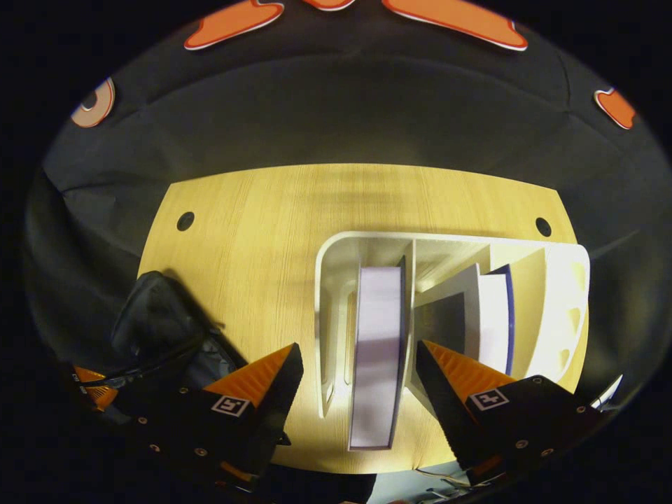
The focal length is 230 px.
the spot at pixel 313,227 depth - 15 inches.
the spot at pixel 196,371 depth from viewpoint - 12 inches.
measured distance the spot at pixel 313,163 to the spot at pixel 313,227 - 7 inches.
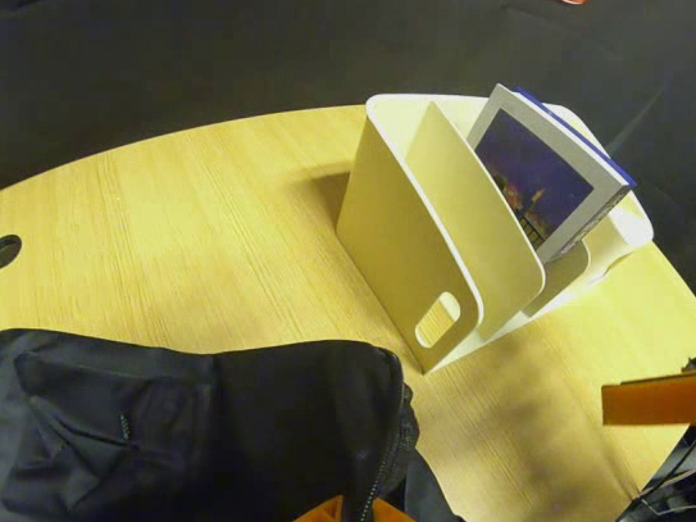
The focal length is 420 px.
the spot at pixel 254,190 depth - 21 inches.
the spot at pixel 82,285 depth from viewpoint - 16 inches.
measured distance the spot at pixel 605,499 to the spot at pixel 412,385 - 12 inches.
